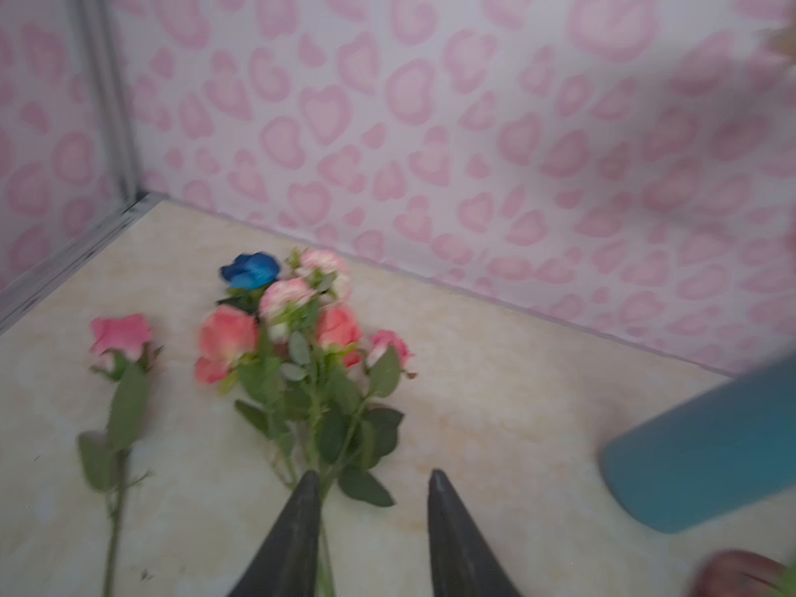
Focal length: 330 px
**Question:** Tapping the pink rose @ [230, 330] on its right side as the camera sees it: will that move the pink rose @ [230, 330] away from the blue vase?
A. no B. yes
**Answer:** B.

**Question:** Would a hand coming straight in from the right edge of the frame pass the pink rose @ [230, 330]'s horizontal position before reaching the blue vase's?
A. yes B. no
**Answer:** B.

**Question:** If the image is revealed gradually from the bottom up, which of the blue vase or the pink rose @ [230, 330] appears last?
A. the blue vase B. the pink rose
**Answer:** B.

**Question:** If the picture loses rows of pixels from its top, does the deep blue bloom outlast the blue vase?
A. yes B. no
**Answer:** B.

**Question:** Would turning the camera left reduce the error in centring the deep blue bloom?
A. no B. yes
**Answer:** B.

